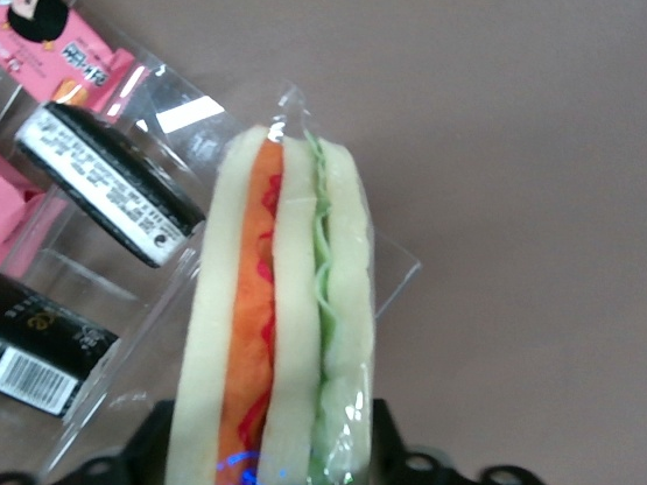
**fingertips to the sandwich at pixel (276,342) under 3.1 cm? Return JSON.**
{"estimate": false}

